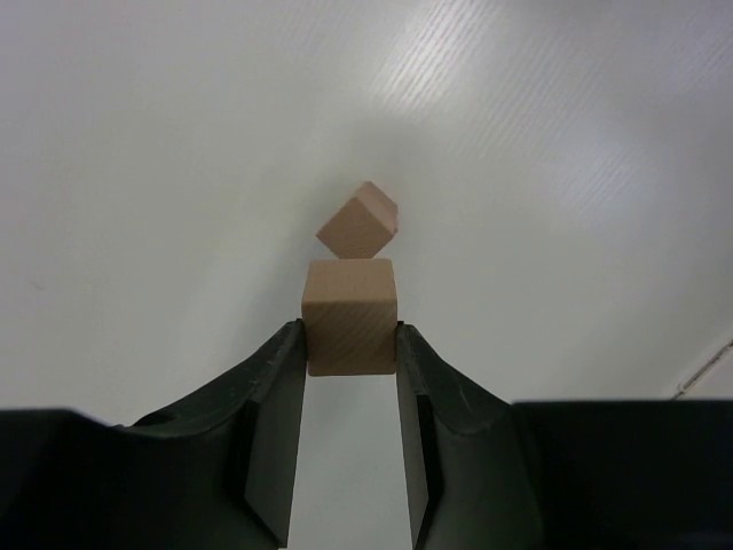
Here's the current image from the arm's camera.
Prompt: Find which of the spot at (560,395) and the spot at (270,487) lies farther from the camera.
Response: the spot at (560,395)

Prompt: Check whether the distance from the camera to the spot at (146,238) exceeds 30 centimetres. Reply YES or NO.
Response: YES

Prompt: What's the camera depth reading for the spot at (400,346)? Roughly is fine.
Response: around 13 centimetres

